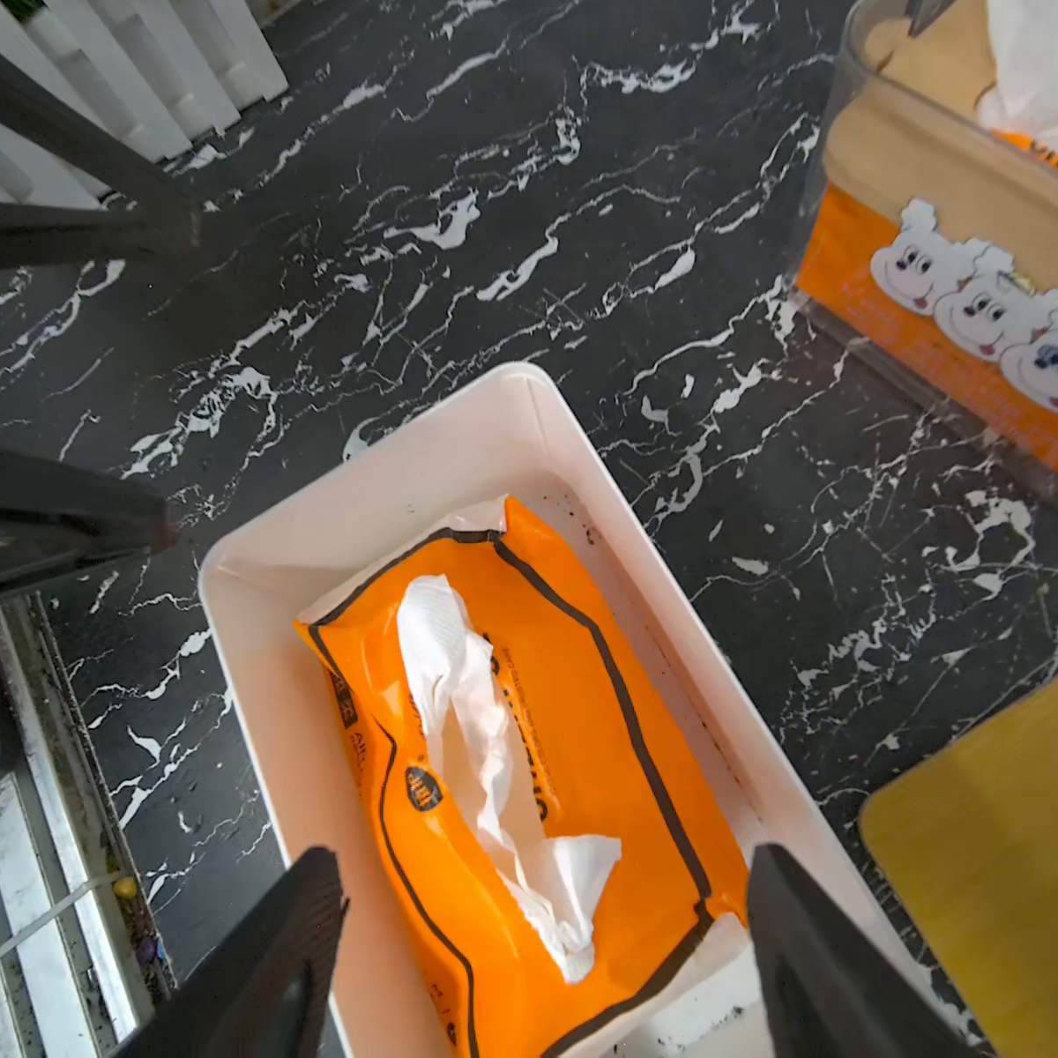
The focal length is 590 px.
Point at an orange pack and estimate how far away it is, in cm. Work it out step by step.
Location: (614, 773)
Edge pixels: (377, 846), (666, 706)
Apparent size = √((666 − 377)² + (846 − 706)²) = 321 px
Actual size ≈ 9.7 cm
Distance = focal length × actual size / apparent size = 590 × 9.7 / 321 = 17.8 cm
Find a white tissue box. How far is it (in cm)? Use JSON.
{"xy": [285, 553], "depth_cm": 21.2}
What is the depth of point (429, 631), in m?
0.166
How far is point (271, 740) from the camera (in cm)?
18.0
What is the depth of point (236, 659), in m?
0.185
